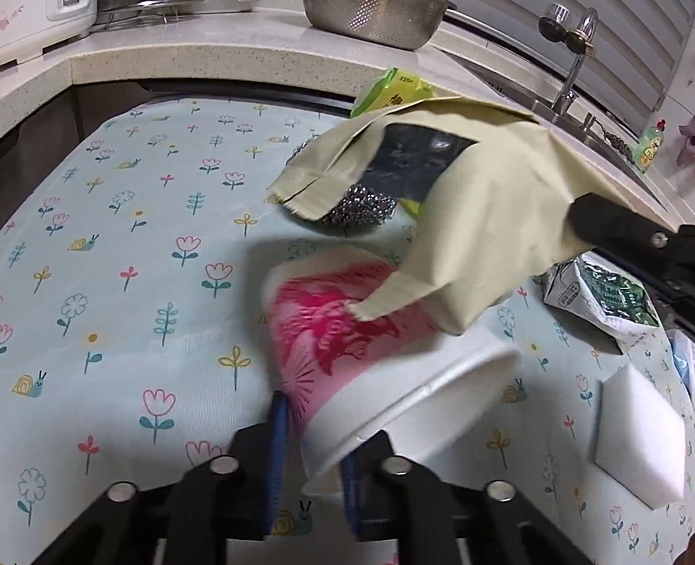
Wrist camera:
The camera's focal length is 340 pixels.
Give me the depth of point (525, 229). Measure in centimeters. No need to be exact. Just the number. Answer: 9
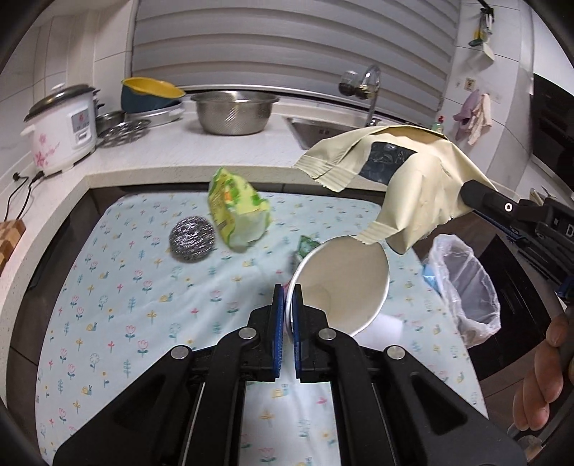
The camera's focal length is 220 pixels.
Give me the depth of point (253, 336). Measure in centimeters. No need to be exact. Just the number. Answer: 8
